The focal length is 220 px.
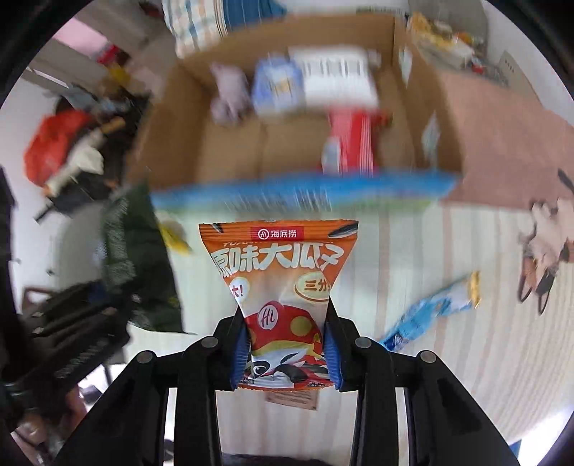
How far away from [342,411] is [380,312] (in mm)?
130

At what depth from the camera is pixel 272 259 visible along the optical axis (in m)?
0.09

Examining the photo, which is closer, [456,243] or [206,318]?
[456,243]

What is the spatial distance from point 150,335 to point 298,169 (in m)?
0.33

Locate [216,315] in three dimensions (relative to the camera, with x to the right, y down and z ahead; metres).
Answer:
(-0.085, 0.094, 0.253)

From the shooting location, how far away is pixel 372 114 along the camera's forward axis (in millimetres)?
203

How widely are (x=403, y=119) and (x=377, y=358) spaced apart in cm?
25.2

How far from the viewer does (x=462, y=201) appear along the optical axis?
17.9cm

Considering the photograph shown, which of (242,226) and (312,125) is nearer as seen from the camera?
(242,226)

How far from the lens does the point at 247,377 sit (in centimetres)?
9.1

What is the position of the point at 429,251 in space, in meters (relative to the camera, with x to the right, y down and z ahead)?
(0.144, 0.011, 0.188)

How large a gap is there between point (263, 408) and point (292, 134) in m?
0.34

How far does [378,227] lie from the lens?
0.21 meters

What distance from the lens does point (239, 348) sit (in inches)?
3.05

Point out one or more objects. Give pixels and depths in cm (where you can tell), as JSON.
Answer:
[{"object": "light blue packet", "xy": [426, 312], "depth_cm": 18.1}, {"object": "orange snack bag", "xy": [280, 272], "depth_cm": 9.2}, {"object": "green pack", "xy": [136, 265]}, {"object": "box", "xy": [172, 143], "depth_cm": 23.1}]

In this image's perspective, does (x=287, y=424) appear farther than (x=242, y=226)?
Yes

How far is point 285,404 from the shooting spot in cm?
21.5

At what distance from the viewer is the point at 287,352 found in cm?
9.1
